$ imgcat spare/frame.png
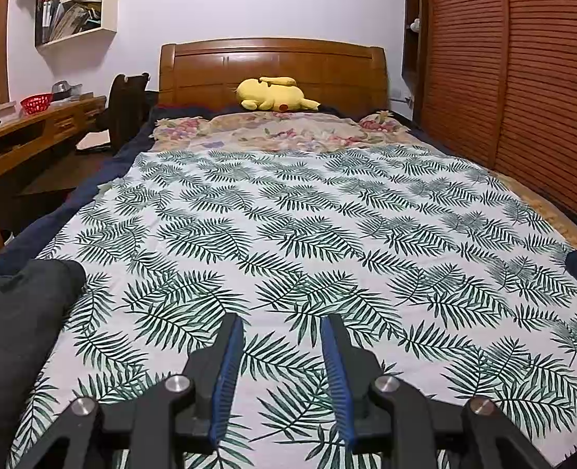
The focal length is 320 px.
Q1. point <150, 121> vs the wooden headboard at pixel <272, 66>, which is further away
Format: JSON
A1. {"result": "wooden headboard at pixel <272, 66>"}

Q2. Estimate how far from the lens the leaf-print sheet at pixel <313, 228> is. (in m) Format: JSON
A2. {"result_m": 0.65}

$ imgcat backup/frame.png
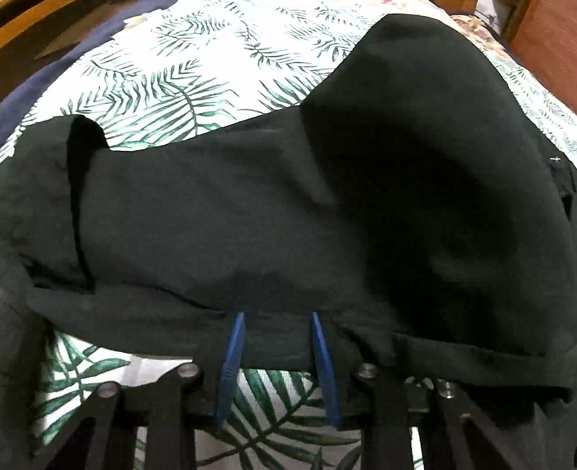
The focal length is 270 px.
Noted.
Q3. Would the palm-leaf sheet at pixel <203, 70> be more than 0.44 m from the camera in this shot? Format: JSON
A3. {"result": false}

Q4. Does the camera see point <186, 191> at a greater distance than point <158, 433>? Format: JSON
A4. {"result": true}

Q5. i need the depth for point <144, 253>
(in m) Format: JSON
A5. {"result_m": 0.10}

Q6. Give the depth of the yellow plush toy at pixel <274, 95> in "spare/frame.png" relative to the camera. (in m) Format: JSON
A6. {"result_m": 1.69}

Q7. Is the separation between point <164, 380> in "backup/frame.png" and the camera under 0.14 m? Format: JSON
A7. {"result": true}

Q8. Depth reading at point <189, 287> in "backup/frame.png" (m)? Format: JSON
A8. {"result_m": 0.10}

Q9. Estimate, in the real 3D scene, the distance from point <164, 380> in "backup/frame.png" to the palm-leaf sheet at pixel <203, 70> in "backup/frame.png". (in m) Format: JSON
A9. {"result_m": 0.23}

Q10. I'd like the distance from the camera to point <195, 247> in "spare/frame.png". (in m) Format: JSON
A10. {"result_m": 0.57}

